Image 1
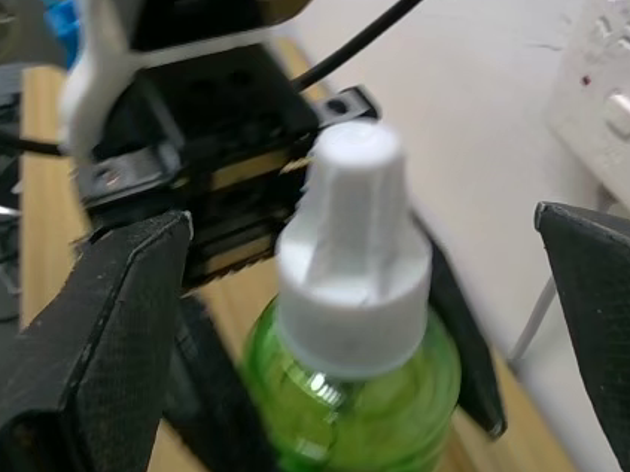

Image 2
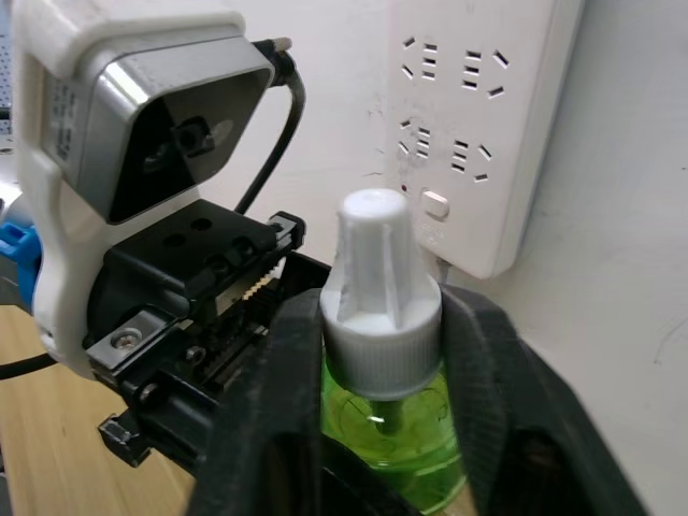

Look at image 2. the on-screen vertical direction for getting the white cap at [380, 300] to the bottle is down
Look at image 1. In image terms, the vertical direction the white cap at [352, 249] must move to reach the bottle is down.
